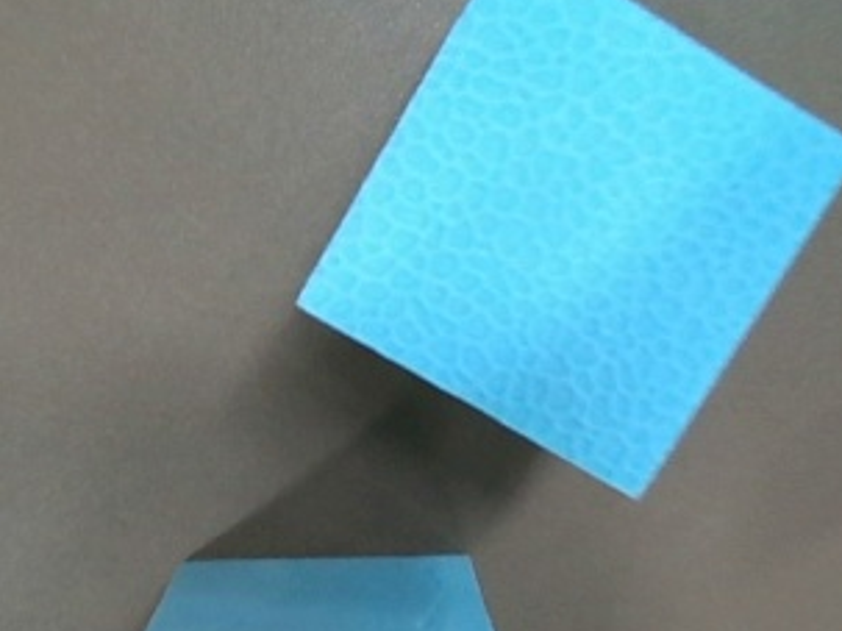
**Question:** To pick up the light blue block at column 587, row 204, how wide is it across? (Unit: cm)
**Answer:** 5.9

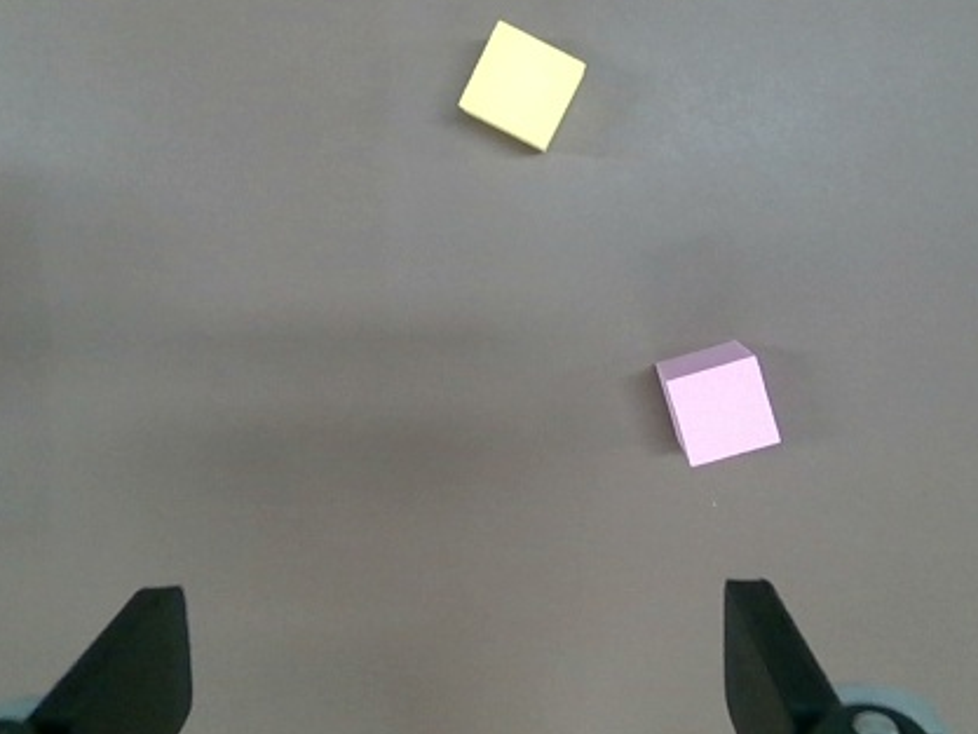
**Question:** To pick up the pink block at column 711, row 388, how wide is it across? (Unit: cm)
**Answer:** 6.3

